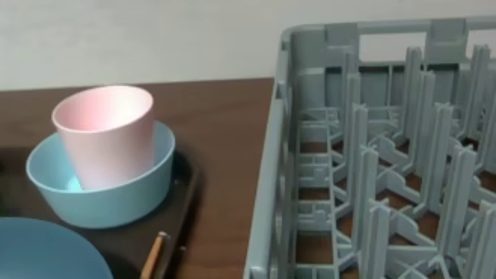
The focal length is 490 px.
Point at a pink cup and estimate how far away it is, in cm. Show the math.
Position in the image: (95, 141)
Edges: (66, 151), (153, 116)
Size in pixels = √((153 - 66)² + (151 - 116)²) = 94 px
Real size ≈ 6.7 cm
Distance from the camera = focal length · real size / size in pixels = 490 · 6.7 / 94 = 34.9 cm
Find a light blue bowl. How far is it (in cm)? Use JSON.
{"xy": [109, 207], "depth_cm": 36.1}
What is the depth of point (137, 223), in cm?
37.9
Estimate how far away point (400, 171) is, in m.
0.383
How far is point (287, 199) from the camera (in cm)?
29.7
